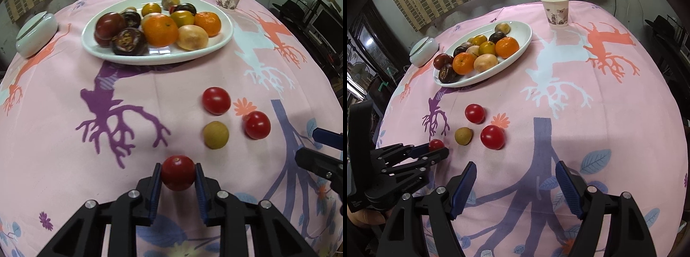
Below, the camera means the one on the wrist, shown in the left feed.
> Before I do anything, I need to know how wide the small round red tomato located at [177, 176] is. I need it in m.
~0.027 meters.
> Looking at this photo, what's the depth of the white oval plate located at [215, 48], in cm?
~15.4 centimeters.
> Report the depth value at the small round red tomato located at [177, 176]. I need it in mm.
~103 millimeters.
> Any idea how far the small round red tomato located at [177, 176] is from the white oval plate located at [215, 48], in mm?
~151 millimeters.
